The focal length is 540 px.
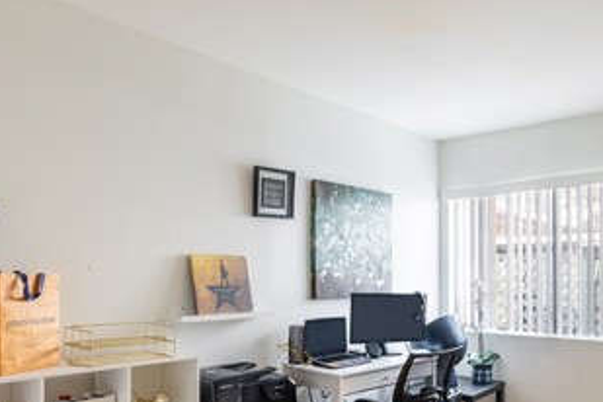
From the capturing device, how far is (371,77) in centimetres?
348

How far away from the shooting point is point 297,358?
3.34 meters

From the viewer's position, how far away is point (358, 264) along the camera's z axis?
399 cm

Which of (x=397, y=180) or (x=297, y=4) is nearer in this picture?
(x=297, y=4)

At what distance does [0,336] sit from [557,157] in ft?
12.0

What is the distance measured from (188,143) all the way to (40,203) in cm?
81

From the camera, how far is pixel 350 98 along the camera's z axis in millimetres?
3897

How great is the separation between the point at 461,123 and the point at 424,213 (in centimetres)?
82

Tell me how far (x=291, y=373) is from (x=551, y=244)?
2.28 metres

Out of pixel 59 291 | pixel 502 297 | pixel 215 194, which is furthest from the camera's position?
pixel 502 297

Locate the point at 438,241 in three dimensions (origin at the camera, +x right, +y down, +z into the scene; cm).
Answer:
(124, 36, 473)

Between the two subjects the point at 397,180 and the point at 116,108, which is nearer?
the point at 116,108

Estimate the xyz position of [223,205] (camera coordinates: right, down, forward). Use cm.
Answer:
(-42, 5, 334)

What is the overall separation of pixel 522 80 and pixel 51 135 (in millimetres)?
2570

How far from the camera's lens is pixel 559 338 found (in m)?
3.79

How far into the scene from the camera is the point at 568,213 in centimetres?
391

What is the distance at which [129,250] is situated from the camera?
116 inches

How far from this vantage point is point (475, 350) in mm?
4339

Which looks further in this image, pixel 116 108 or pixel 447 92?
pixel 447 92

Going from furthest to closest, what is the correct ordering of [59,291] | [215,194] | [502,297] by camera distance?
1. [502,297]
2. [215,194]
3. [59,291]

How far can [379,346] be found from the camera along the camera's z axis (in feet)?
12.0

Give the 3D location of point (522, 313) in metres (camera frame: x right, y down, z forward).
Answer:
(1.82, 0.91, 4.11)

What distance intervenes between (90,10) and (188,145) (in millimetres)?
728
